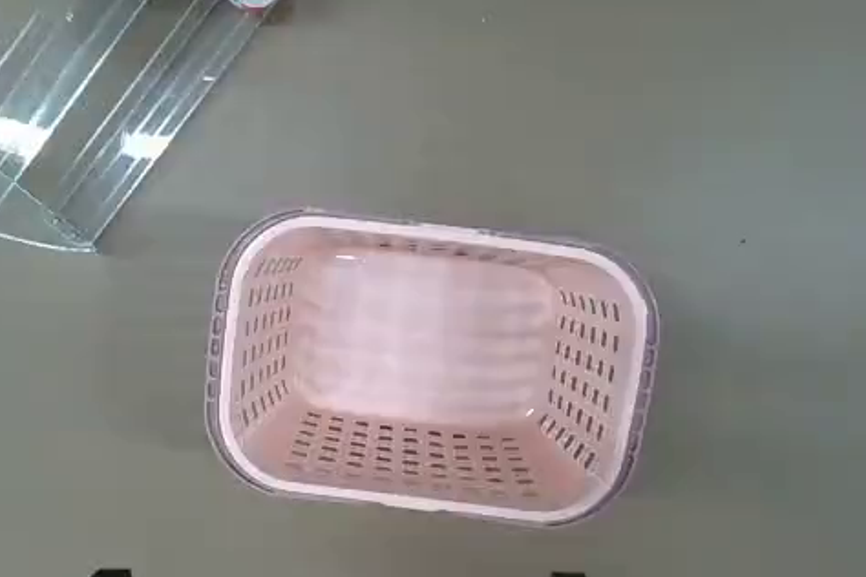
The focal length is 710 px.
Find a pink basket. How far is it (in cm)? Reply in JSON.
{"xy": [402, 366], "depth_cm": 65.3}
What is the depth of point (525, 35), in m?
0.611
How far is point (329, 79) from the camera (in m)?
0.619
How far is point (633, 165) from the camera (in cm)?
62.7
